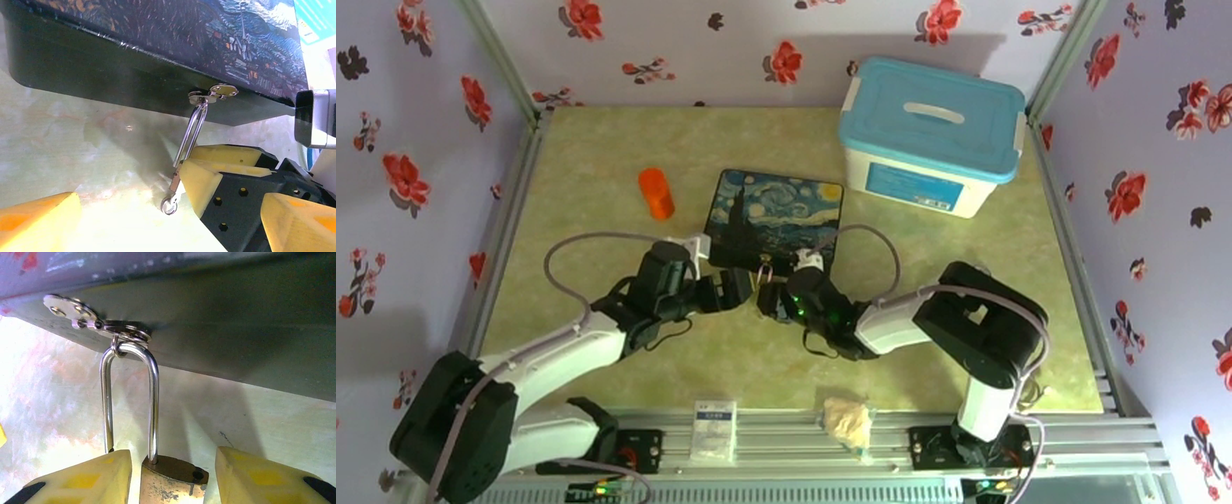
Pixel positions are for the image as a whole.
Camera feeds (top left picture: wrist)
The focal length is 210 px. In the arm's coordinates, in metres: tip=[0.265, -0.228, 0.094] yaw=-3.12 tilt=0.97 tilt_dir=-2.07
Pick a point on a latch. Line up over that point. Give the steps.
Latch: at (212, 94)
Where the gripper would land: (108, 187)
Offset right in the picture ≈ 0.040 m
Offset up in the picture ≈ 0.062 m
Picture right, in the arm's axes = (cos(yaw), sin(yaw)) = (cos(-3.12), sin(-3.12)) = (-1.000, -0.022)
Picture up, in the arm's axes = (-sin(yaw), cos(yaw)) = (0.022, -1.000)
Move = offset right × picture right + offset up × picture up = 0.040 × (-1.000, -0.022) + 0.062 × (0.022, -1.000) = (-0.039, -0.063) m
Target = tip + move = (0.265, -0.228) + (-0.039, -0.063) = (0.226, -0.291) m
Distance to move = √((-0.039)² + (-0.063)²) = 0.074 m
Already lined up (within 0.02 m)? 0.074 ≥ 0.02, so no
